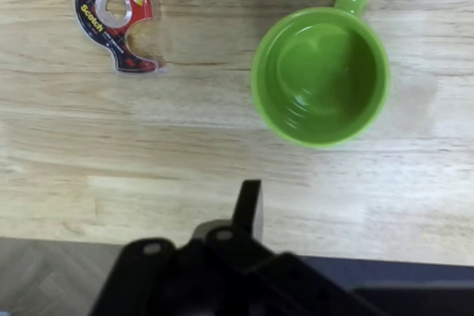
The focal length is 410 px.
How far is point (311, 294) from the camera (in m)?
0.085
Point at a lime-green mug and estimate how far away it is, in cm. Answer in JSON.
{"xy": [321, 79], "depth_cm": 33.0}
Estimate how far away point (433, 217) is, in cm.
36.5
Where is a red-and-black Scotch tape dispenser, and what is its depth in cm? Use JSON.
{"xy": [114, 36], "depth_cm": 33.1}
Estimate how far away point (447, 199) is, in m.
0.360
